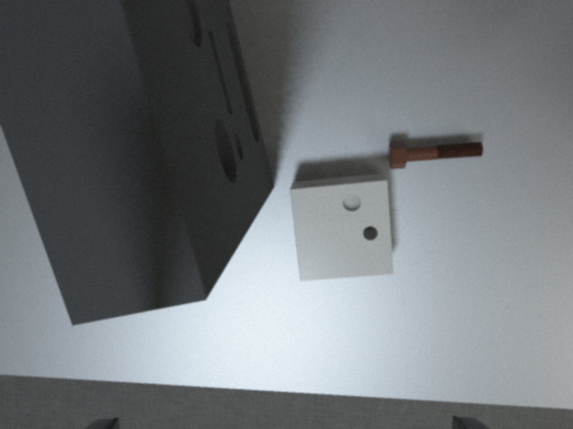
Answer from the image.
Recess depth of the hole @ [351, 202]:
0.003 meters
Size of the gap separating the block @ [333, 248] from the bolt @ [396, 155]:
0.006 meters
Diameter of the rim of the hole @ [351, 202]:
0.012 meters
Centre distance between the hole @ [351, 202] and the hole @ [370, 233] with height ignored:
0.023 meters
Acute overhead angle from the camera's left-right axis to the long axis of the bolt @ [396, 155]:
5°
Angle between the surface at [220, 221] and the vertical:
0°
